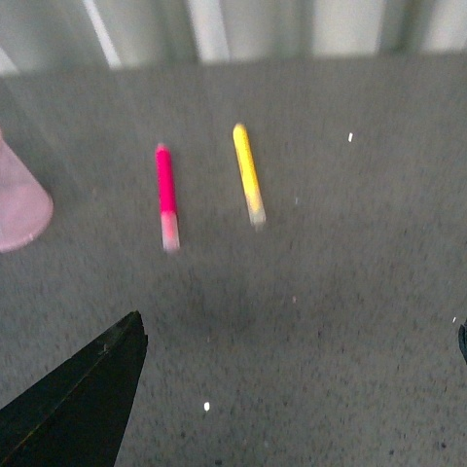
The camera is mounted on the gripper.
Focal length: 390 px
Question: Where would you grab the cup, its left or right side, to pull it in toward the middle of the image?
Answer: right

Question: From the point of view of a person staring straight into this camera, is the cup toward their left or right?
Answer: right

